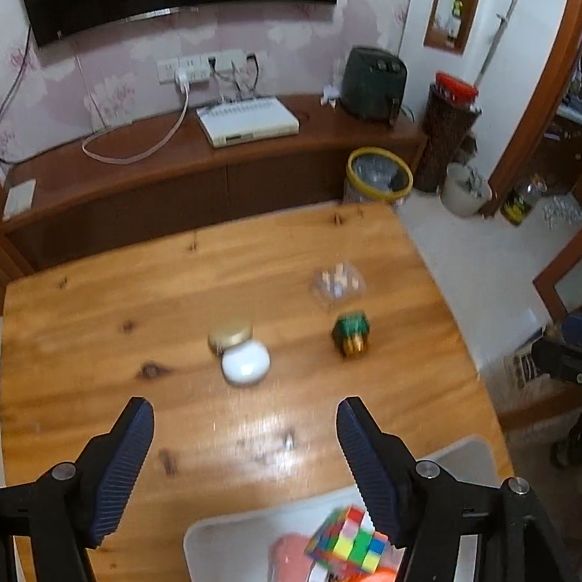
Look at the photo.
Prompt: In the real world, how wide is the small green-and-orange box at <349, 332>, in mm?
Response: Around 44 millimeters across.

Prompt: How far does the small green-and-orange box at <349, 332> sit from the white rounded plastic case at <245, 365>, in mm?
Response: Best guess: 123 millimeters.

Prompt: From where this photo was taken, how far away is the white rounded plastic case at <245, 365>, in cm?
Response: Somewhere near 36.4 centimeters.

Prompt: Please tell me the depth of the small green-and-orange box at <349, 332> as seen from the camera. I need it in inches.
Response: Roughly 14.5 inches from the viewpoint.

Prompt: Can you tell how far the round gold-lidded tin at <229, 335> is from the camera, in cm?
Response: 37.0 centimeters or so.

